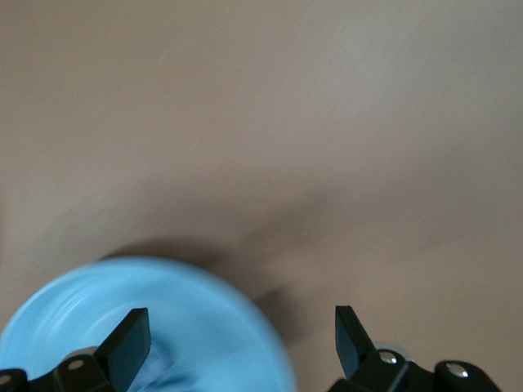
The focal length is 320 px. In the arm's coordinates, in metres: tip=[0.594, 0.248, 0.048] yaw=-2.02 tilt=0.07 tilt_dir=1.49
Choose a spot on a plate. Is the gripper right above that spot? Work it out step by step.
Plate: at (180, 318)
Where the gripper would land: (251, 272)
Offset right in the picture: about -0.049 m
Offset up in the picture: about -0.029 m
Picture right, in the arm's axes = (cos(yaw), sin(yaw)) = (cos(-2.02), sin(-2.02)) = (-0.434, -0.901)
Picture up, in the arm's axes = (-sin(yaw), cos(yaw)) = (0.901, -0.434)
Move = offset right * picture right + offset up * picture up = -0.049 * (-0.434, -0.901) + (-0.029) * (0.901, -0.434) = (-0.005, 0.057) m
Goal = tip + move = (0.594, 0.248) + (-0.005, 0.057) = (0.589, 0.305) m
Distance to move = sqrt((-0.005)^2 + 0.057^2) = 0.057 m
Lined up (within 0.02 m)? 0.057 >= 0.02, so no
